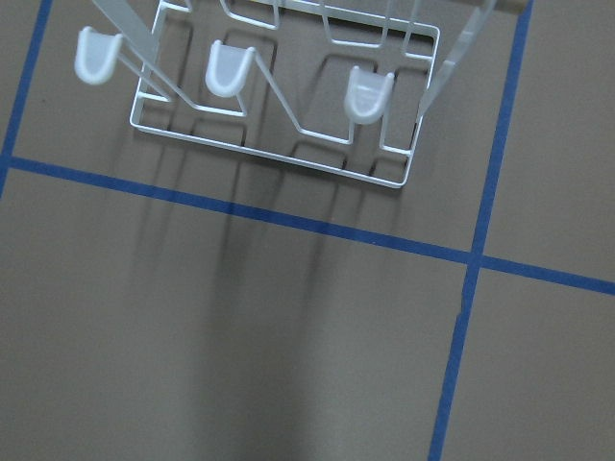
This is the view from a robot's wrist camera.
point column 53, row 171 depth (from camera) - 15 inches.
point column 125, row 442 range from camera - 14 inches.
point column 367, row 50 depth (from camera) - 14 inches.
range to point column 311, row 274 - 14 inches.
